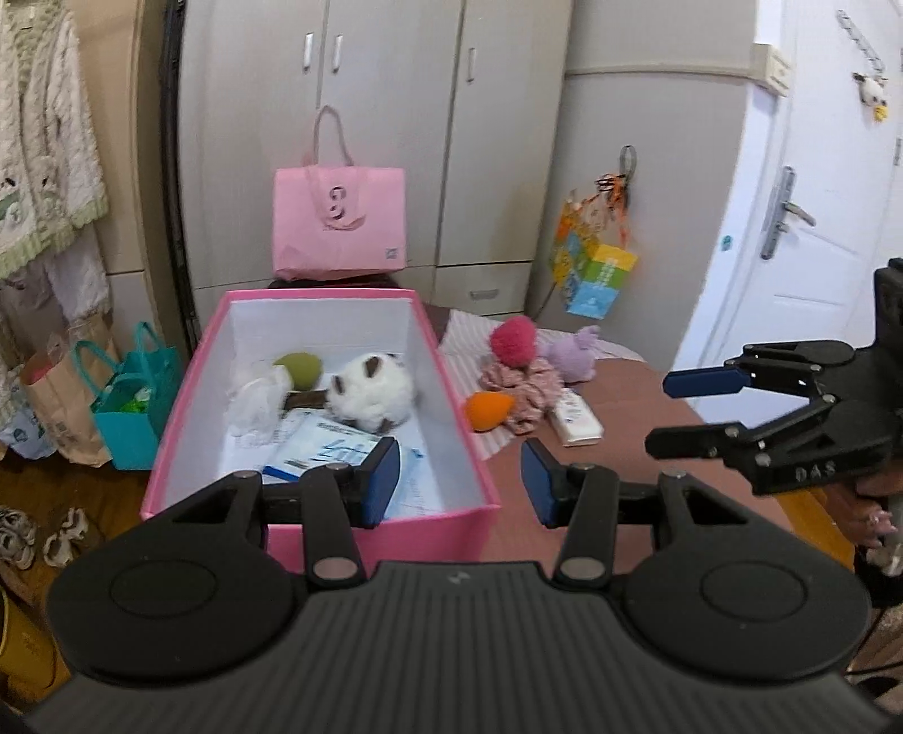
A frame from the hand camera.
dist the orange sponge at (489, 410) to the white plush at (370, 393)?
12.0 centimeters

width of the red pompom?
5.3 centimeters

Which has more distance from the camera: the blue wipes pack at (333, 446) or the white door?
the white door

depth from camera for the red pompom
46.5 centimeters

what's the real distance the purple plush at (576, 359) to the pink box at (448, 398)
22.1 centimeters

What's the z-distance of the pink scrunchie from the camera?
45.5 centimeters

